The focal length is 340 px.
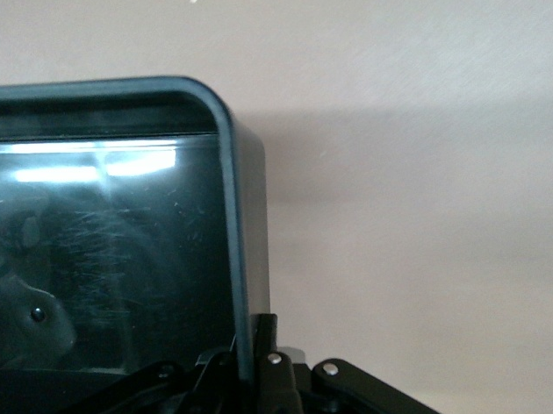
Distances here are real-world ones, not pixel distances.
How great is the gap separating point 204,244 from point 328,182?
12.2 centimetres

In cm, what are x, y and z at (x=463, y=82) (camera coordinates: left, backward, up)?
(-13.5, -24.1, 9.0)

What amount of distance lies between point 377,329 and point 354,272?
0.060 meters

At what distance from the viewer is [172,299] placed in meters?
0.200

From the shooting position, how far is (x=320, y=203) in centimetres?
27.7

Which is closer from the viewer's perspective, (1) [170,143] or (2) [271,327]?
(2) [271,327]

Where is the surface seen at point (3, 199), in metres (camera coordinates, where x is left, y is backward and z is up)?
(0.158, -0.196, 0.004)

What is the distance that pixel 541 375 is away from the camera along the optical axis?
295 millimetres

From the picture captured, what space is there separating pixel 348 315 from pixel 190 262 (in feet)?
0.552

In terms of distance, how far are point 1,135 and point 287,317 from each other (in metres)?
0.243

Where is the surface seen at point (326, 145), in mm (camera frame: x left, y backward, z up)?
(-39, -264, 48)

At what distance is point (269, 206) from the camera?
0.282 metres

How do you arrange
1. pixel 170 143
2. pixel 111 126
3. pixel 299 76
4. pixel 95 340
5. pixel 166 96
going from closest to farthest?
pixel 166 96
pixel 111 126
pixel 170 143
pixel 95 340
pixel 299 76

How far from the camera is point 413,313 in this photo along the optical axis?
294 millimetres

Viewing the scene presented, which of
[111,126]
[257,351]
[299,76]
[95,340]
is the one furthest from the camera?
[299,76]

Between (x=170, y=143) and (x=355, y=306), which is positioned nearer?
(x=170, y=143)

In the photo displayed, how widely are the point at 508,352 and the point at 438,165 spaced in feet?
0.597

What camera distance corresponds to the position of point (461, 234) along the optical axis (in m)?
0.270

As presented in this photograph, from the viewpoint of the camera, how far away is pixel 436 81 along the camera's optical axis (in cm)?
24.3

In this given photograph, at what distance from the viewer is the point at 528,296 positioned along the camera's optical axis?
27.7 centimetres

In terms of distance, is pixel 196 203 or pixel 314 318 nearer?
pixel 196 203

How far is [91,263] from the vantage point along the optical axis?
0.200 meters

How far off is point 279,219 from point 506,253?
0.610 feet
